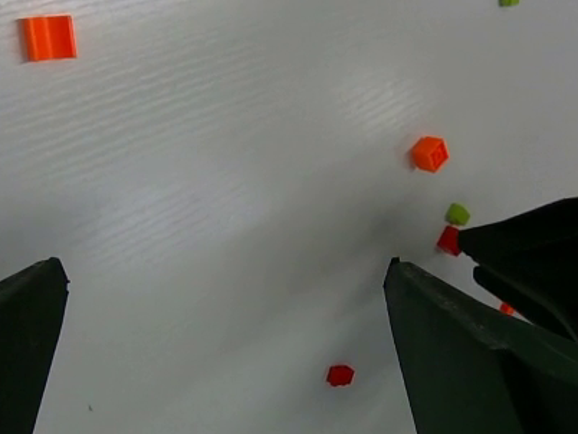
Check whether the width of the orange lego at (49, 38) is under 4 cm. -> yes
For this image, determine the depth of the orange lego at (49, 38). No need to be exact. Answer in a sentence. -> From the lens, the orange lego at (49, 38) is about 21 cm away.
